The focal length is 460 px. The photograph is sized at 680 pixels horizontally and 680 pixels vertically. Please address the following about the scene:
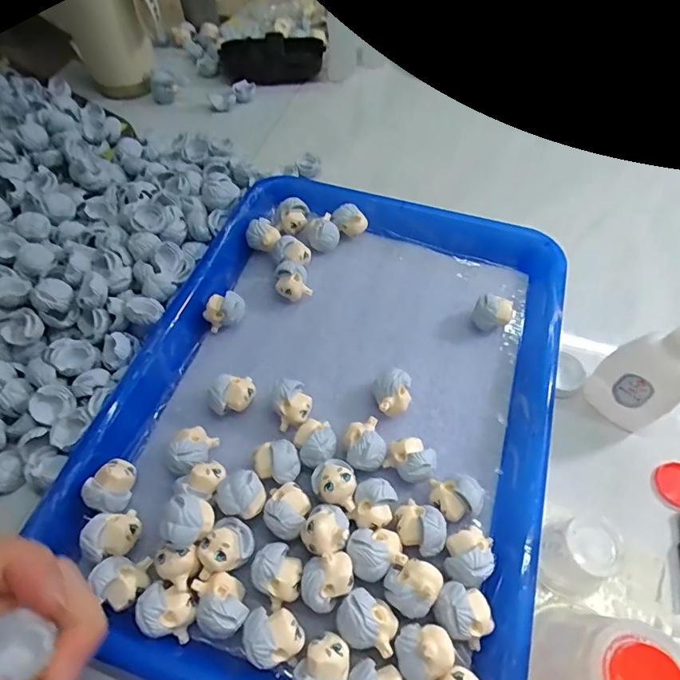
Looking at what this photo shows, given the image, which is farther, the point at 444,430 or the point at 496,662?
the point at 444,430

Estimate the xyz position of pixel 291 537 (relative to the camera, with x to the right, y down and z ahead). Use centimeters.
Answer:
(-2.5, 10.2, 23.7)

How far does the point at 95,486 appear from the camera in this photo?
0.799ft

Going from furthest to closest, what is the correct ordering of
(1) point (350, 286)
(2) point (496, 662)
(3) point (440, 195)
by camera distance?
(3) point (440, 195), (1) point (350, 286), (2) point (496, 662)

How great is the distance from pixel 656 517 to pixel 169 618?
266mm

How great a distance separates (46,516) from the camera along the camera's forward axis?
239mm

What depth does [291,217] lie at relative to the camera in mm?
361

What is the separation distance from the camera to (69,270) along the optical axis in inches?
12.22

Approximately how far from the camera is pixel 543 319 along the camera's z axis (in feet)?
1.011

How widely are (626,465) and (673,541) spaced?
4.4 cm

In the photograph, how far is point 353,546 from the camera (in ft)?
0.759

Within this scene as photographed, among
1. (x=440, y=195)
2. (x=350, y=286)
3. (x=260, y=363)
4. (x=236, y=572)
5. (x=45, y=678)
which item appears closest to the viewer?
(x=45, y=678)

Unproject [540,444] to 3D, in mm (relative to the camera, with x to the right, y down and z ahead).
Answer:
(112, 58, 256)

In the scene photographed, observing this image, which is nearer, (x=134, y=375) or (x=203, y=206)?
(x=134, y=375)

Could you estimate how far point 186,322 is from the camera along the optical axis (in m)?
0.313

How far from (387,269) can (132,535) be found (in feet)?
0.794

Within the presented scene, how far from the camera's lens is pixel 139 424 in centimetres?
28.2

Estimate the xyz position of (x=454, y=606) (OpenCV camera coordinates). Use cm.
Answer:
(5.2, 12.2, 21.2)

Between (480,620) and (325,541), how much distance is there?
8.0cm

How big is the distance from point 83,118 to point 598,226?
1.520ft

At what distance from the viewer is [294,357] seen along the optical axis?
310 mm

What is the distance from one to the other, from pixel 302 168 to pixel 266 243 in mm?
110

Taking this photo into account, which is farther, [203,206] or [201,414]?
[203,206]
